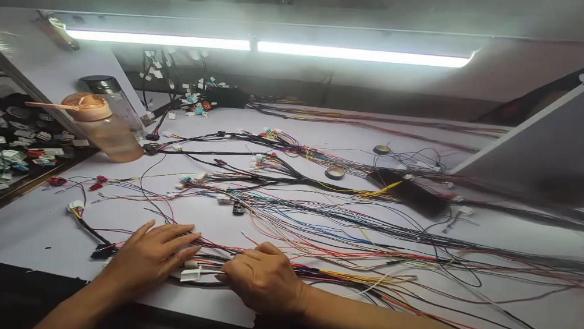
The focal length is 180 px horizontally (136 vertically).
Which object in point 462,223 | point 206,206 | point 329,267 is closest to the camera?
point 329,267

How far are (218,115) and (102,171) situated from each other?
45.1 centimetres

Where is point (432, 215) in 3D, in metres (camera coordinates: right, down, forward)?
(0.291, 0.143, 0.419)

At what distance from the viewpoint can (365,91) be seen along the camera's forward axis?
1.580 meters

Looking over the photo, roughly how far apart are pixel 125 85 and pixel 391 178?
32.14 inches

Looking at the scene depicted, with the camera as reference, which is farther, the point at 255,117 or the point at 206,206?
the point at 255,117

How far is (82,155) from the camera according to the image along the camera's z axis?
0.422 metres

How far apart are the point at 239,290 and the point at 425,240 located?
347 mm

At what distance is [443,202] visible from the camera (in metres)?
0.448

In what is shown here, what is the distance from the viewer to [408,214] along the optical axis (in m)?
0.410

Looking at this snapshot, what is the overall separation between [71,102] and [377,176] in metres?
0.679

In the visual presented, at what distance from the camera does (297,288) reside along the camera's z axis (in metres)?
0.218

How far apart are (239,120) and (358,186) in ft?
1.655

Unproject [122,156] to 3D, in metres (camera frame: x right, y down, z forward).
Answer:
(-0.429, -0.027, 0.415)

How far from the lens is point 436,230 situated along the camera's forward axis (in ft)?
1.279

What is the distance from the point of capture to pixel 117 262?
190 mm

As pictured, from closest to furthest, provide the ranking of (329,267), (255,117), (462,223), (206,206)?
(329,267), (462,223), (206,206), (255,117)

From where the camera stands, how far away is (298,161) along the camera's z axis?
503 millimetres

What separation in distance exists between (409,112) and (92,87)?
6.155ft

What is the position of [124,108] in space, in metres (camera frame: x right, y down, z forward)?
(-0.437, -0.196, 0.443)

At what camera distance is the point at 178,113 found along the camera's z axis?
68.5cm
